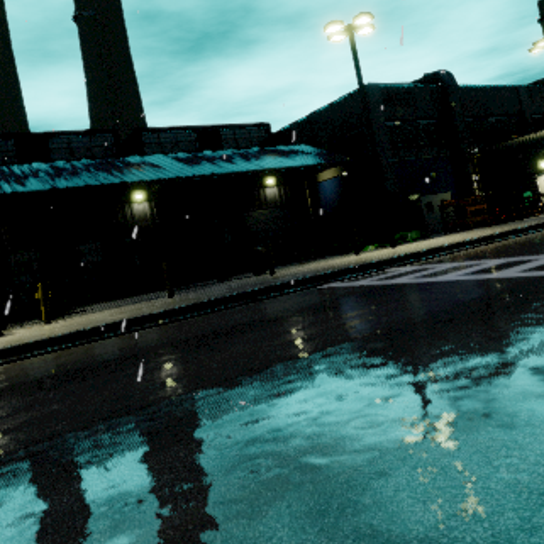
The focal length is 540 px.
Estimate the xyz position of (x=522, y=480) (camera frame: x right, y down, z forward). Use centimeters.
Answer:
(119, 97, 269)

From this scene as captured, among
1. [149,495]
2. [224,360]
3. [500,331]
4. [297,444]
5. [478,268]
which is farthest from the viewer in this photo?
[478,268]

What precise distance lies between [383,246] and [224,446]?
26.1 meters

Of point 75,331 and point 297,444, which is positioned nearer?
point 297,444

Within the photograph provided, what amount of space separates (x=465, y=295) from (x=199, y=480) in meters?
6.17

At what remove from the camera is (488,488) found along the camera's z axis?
106 inches

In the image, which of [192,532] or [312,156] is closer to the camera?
[192,532]

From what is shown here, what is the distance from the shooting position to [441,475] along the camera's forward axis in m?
2.91

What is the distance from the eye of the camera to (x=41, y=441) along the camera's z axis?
500cm

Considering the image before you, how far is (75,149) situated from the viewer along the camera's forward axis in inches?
1350

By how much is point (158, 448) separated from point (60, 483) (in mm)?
683

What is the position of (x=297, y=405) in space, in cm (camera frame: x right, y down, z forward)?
(21, 105, 456)

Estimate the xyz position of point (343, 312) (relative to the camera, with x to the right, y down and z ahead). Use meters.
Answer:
(1.20, 0.62, 9.18)

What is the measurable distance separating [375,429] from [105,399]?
352 cm

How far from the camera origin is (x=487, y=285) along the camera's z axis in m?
9.11

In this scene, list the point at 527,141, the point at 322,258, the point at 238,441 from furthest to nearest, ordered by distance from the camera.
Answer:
the point at 527,141 > the point at 322,258 > the point at 238,441

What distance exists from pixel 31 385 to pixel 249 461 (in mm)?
5452

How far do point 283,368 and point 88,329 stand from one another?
24.2 feet

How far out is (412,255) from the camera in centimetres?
1712

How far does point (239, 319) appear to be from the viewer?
10941 mm

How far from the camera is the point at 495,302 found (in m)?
7.42

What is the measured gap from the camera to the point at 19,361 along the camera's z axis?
10910 millimetres

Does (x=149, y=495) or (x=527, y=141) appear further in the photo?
(x=527, y=141)
